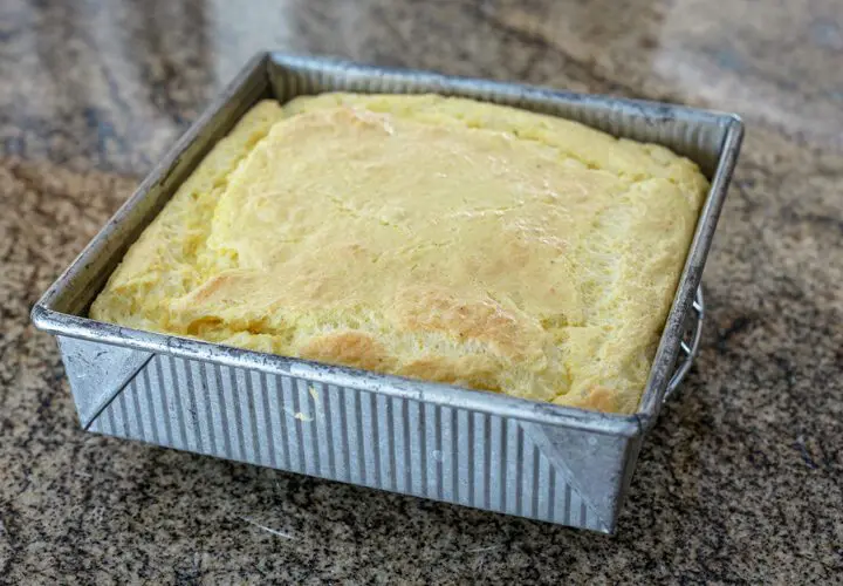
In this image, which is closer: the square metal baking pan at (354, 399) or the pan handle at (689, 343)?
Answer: the square metal baking pan
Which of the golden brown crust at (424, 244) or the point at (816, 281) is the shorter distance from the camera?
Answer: the golden brown crust at (424, 244)
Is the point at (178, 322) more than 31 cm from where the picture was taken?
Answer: yes
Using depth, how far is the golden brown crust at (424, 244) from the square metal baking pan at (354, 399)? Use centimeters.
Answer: about 8.6 cm
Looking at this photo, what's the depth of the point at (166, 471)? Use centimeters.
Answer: about 55.8 cm
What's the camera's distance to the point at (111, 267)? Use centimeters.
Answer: about 55.8 cm
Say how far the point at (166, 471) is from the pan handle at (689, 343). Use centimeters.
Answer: about 21.1 cm
